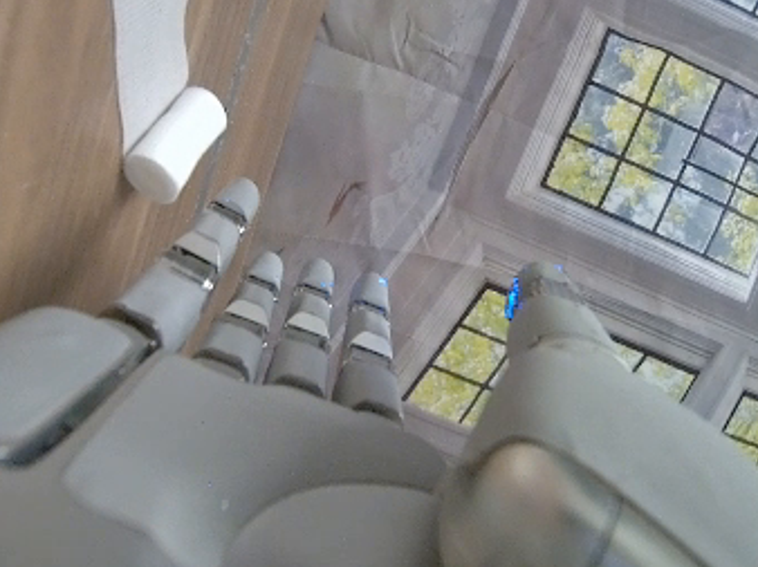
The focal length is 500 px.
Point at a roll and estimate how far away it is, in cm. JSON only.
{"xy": [173, 140], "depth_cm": 20.4}
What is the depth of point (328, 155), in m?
0.569
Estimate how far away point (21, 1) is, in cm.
12.0
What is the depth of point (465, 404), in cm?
60.3
